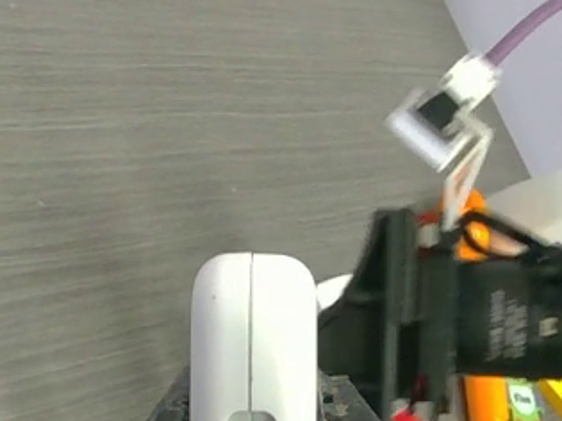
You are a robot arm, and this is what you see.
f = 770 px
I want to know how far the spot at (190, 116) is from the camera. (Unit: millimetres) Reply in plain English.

That's 600 mm.

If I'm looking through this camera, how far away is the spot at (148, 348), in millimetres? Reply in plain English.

Depth: 479 mm.

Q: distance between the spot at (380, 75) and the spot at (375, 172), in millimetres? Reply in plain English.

It's about 130 mm.

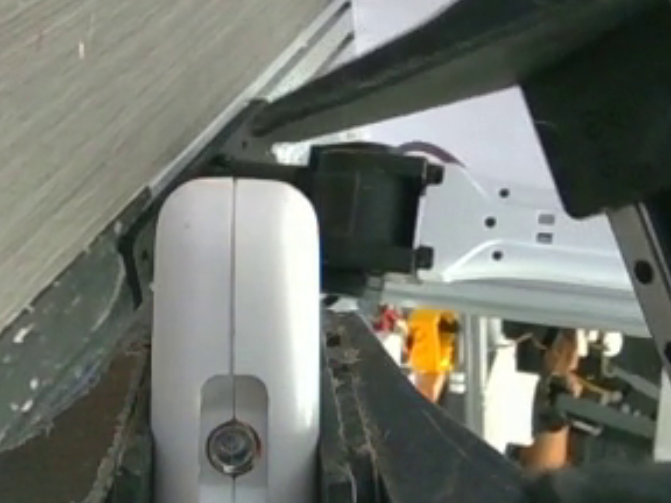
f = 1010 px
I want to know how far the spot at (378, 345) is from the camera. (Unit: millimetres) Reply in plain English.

That's 114 mm.

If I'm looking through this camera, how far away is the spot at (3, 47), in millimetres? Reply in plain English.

Depth: 434 mm.

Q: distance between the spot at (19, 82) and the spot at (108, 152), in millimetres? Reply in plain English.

It's about 87 mm.

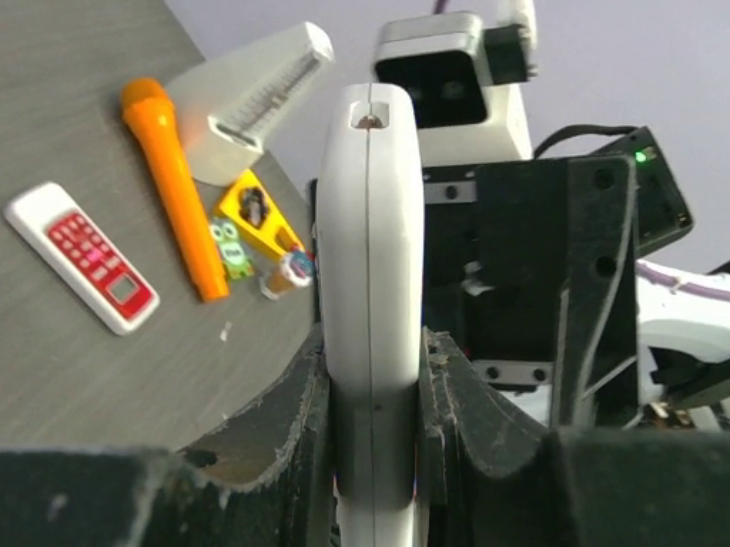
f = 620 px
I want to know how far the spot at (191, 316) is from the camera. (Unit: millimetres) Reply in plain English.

That's 593 mm.

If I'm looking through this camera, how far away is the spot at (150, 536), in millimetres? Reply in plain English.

Depth: 32 mm.

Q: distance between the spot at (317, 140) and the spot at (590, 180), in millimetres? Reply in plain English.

It's about 669 mm.

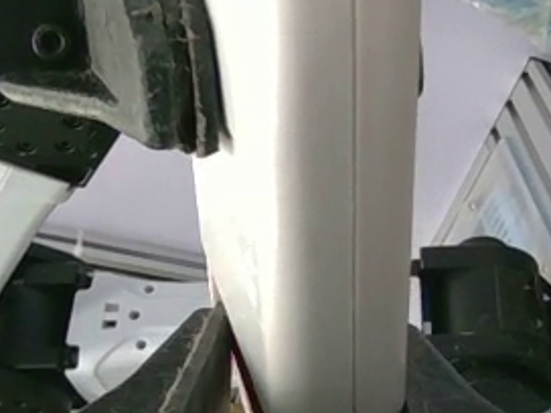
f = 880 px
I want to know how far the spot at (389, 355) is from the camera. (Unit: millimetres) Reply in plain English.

That's 97 mm.

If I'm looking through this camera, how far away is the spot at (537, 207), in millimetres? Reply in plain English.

Depth: 675 mm.

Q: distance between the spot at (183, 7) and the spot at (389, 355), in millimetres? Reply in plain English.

It's about 45 mm.

